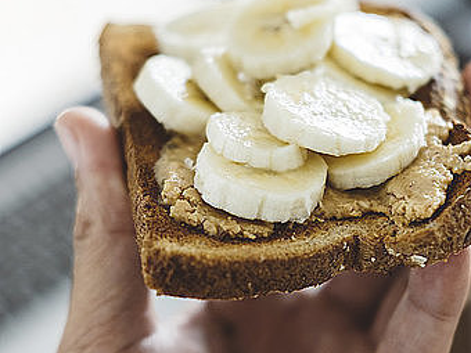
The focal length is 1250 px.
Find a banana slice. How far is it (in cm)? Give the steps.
Location: (259, 187)
Endpoints: (194, 180), (322, 195)
Size in pixels = sqrt((322 - 194)^2 + (195 - 180)^2) = 129 px
Real size: about 3.5 cm
Distance from the camera = focal length * real size / size in pixels = 1250 * 3.5 / 129 = 33.9 cm
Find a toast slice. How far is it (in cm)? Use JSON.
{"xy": [291, 242], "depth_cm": 33.8}
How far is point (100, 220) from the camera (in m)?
0.36
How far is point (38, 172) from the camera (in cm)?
49.1
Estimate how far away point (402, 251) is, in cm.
33.9
